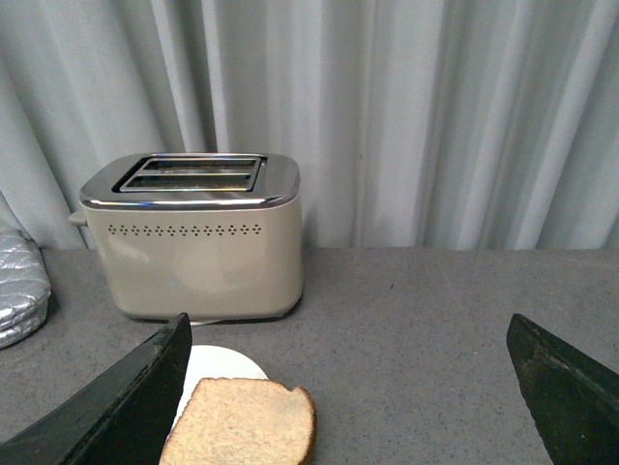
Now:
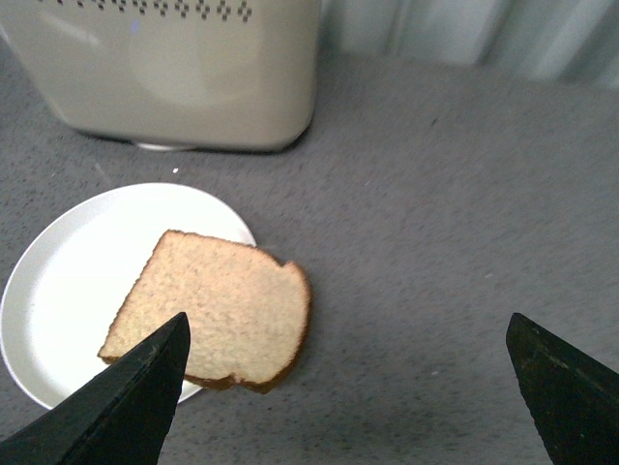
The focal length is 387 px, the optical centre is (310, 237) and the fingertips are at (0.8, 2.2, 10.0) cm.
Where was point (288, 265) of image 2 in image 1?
[295, 389]
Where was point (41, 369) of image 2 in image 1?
out of view
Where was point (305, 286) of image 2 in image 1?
[309, 402]
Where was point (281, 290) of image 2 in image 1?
[292, 407]
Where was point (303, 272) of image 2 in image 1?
[307, 393]
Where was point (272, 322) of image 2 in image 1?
[287, 431]
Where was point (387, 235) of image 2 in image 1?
[368, 368]
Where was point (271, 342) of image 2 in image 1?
[288, 446]
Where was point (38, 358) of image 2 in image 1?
out of view
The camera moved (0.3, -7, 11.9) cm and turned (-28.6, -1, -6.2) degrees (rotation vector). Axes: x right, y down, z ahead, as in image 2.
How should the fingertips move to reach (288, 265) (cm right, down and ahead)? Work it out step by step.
Match in image 1: (295, 389)
Lens distortion: small
With the camera's turn undone = (295, 389) rotated by (28.6, 1, 6.2) degrees = (298, 187)
Shift in y = 187 - 265 = -78 px
Pixels from centre = 187 - 237 = -50 px
Depth = (focal length * move down - pixels from centre * move ahead) / shift = (387 * (-7) - (-50) * 11.9) / (-78) = (-2709 - (-595)) / (-78) = -2114 / (-78) = 27.1 cm
Right of the camera = (x - centre x) * depth / focal length = (288 - 310) * 27.1 / 387 = -1.5 cm
Down from the camera = (y - centre y) * depth / focal length = (265 - 237) * 27.1 / 387 = 2.0 cm
Offset = (right, down, depth) - fingertips = (-1.5, 2.0, 27.1) - (0.8, 2.2, 10.0) = (-2.3, -0.2, 17.1) cm
Between the fingers? no
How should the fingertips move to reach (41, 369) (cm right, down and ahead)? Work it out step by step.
Match in image 1: out of view, so can't triangulate
Depth: about 26.1 cm
Right of the camera: about -18.4 cm
Down from the camera: about 9.1 cm
Offset = (right, down, depth) - fingertips = (-18.4, 9.1, 26.1) - (0.8, 2.2, 10.0) = (-19.2, 6.9, 16.1) cm
Between the fingers? no
